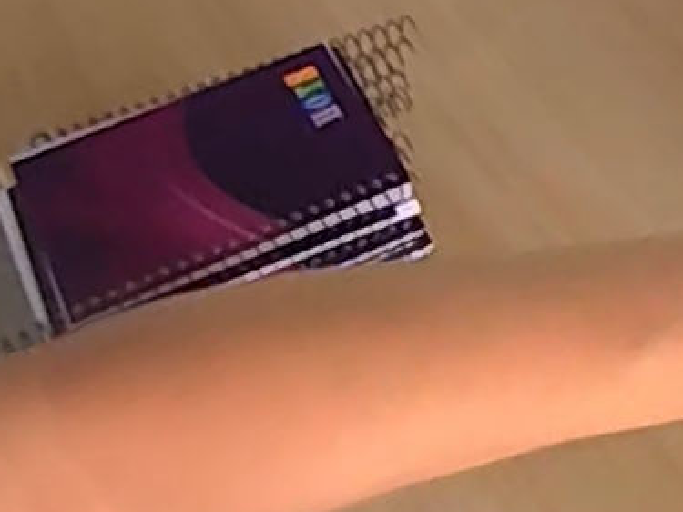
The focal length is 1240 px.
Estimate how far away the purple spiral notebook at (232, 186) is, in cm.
45.8
